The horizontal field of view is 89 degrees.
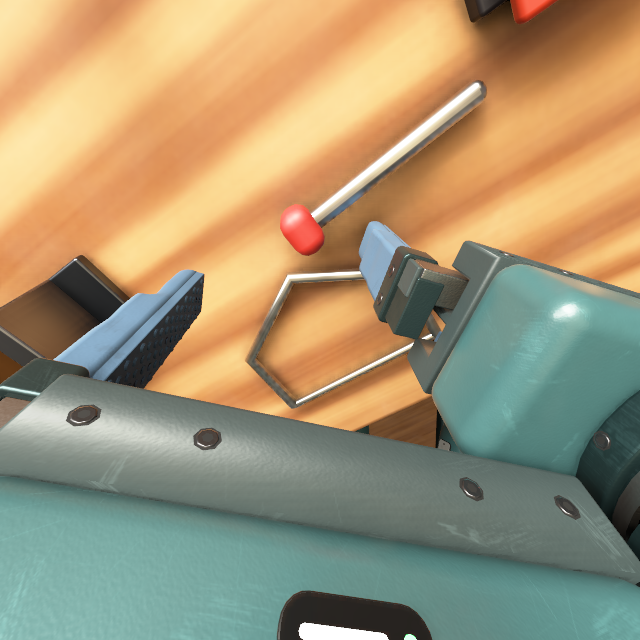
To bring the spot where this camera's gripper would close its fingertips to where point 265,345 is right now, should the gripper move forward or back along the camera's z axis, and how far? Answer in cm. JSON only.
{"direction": "forward", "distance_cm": 7.5}

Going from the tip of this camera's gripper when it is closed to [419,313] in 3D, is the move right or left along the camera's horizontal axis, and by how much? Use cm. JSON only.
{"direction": "right", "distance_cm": 3.0}

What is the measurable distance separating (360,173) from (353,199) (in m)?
0.012

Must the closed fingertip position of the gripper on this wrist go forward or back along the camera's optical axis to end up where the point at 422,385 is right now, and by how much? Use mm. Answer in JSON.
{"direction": "back", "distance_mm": 49}

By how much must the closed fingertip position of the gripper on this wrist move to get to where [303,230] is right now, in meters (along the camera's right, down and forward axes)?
(-0.009, -0.045, 0.008)

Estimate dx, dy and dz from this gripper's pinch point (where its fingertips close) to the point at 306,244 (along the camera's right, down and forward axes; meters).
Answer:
(-0.008, -0.039, 0.011)

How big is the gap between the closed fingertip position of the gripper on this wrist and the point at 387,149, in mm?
90

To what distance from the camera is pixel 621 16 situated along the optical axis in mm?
144

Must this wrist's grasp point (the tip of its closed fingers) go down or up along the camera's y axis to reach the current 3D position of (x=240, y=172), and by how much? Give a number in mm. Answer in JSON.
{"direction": "up", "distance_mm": 78}

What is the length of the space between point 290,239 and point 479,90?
0.110 m

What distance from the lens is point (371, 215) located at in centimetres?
18.4

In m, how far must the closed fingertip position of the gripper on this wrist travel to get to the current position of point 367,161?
0.089

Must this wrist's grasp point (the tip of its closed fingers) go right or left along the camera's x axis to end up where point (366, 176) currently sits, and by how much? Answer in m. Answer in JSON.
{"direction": "right", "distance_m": 0.022}

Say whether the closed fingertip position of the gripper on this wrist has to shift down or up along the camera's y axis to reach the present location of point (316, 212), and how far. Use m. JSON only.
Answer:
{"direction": "up", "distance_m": 0.056}

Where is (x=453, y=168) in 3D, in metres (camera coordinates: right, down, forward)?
(0.072, -0.082, 0.173)

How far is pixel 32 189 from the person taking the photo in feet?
0.557

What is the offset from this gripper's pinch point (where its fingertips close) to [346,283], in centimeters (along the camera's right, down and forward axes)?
(1.6, -2.4, 5.3)

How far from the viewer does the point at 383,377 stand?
0.248m

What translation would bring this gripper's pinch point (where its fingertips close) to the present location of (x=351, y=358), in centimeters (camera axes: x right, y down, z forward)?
(2.3, 2.8, 8.4)
